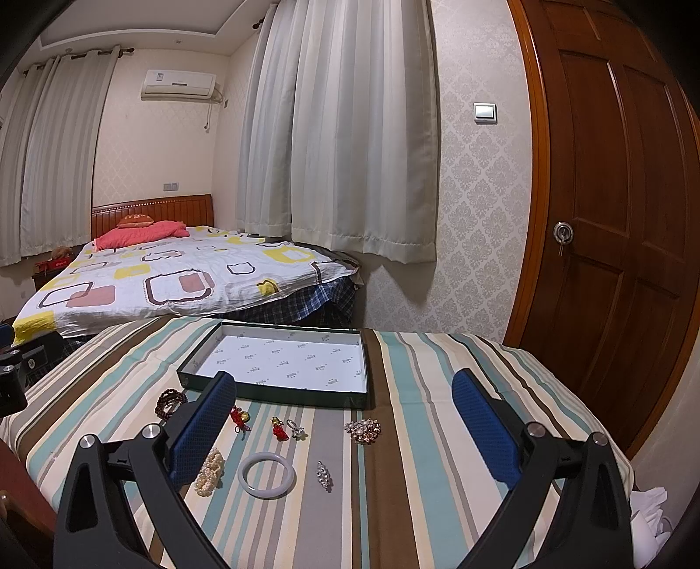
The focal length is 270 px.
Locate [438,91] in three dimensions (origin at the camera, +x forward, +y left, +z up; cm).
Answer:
(76.7, -37.9, 81.8)

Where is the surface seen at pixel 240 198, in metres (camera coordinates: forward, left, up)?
(1.789, 0.748, 0.747)

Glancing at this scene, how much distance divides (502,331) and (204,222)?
2.842 meters

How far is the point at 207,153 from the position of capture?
2390 mm

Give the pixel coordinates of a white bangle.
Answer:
(267, 475)

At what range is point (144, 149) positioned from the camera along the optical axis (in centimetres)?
184.5

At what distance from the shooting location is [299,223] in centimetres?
141.2

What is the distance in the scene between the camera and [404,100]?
766 millimetres

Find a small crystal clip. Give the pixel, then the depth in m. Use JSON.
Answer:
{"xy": [324, 476], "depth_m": 0.273}

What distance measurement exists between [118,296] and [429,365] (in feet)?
3.075

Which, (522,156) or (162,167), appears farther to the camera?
(162,167)

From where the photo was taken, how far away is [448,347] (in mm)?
595

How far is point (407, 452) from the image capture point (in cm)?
31.2

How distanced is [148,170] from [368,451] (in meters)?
3.022

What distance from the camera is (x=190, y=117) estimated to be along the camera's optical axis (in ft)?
6.772

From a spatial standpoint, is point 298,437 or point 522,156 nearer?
point 298,437

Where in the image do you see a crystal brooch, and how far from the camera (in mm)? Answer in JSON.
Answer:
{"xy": [363, 430], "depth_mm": 346}

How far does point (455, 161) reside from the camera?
32.46 inches

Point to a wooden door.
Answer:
(613, 219)

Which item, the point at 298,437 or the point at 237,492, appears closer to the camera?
the point at 237,492

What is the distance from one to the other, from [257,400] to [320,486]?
7.36 inches
